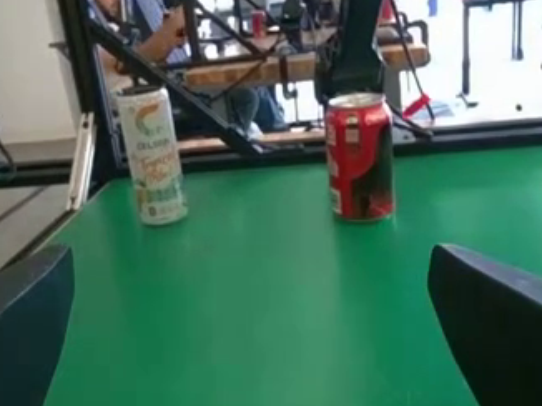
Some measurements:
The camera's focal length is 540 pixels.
Compared with the jaws, the red can at (358,120) is off to the right.
Measured along the approach axis, the fingertips are short of the red can at (358,120) by 41.8 centimetres.
